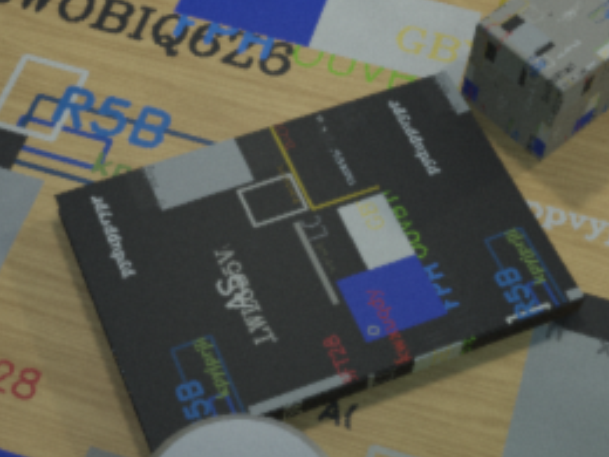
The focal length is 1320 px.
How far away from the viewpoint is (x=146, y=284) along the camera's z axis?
0.588m

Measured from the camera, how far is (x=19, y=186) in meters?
0.629

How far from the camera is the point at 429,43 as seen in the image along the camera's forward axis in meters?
0.687

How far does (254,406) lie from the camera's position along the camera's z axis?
558mm

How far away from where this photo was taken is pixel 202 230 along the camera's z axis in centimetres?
60.4

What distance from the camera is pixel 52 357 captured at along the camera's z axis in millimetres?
581

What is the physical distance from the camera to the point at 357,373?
1.866ft

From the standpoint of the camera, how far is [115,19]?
0.687m
